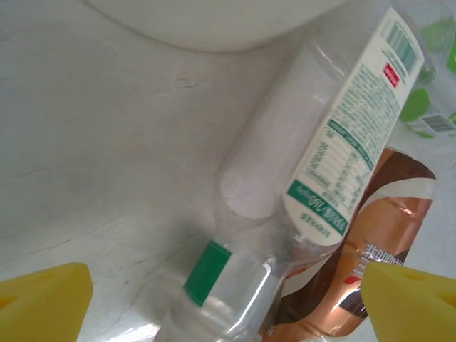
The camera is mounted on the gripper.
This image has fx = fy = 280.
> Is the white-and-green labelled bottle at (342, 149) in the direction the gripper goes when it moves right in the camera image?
Yes
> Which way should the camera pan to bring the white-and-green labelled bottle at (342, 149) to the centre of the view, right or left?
Right
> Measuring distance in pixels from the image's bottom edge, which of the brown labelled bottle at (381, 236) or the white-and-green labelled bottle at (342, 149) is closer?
The brown labelled bottle
